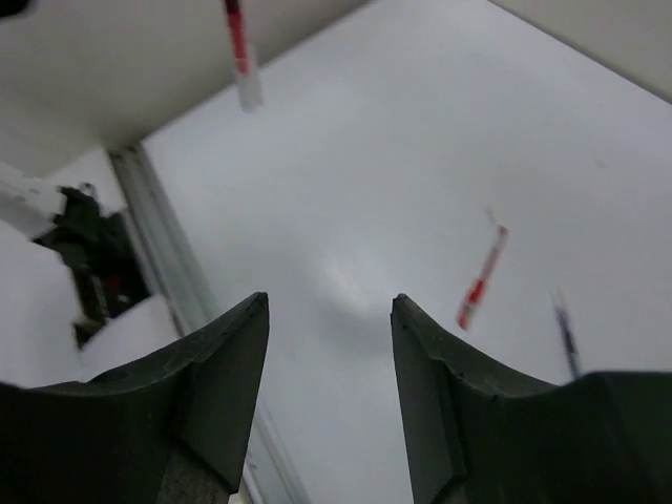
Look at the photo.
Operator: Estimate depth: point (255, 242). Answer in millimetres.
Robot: About 629 millimetres
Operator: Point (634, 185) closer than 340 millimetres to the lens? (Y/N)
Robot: N
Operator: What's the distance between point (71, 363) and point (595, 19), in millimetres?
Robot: About 923 millimetres
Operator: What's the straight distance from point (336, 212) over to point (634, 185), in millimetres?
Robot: About 403 millimetres
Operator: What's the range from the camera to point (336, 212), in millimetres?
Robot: About 622 millimetres
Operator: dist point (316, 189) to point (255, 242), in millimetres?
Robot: About 125 millimetres
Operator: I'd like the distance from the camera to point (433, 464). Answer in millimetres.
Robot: About 82 millimetres
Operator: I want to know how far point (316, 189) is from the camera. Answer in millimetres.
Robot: About 651 millimetres
